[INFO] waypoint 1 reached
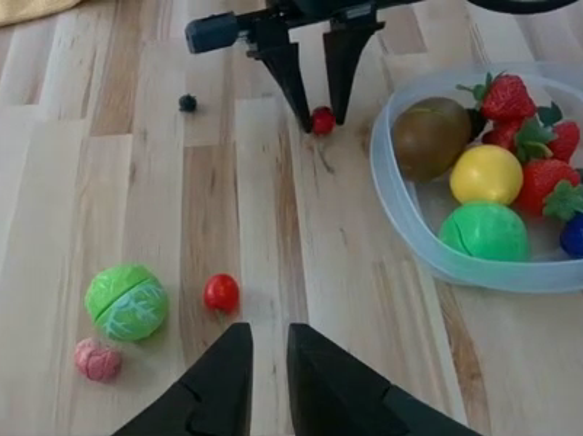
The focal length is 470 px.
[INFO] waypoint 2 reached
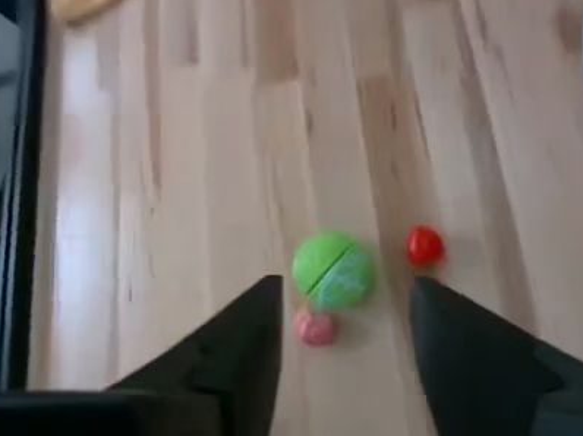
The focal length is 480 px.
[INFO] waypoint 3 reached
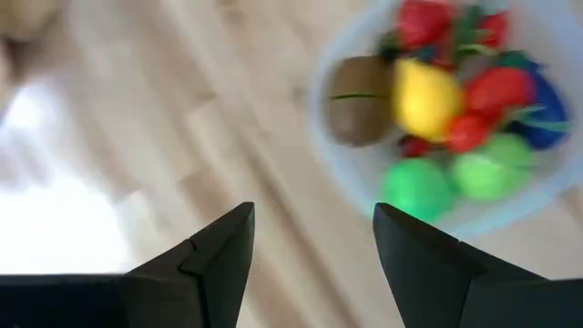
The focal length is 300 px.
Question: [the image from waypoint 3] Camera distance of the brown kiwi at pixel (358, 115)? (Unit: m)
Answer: 0.201 m

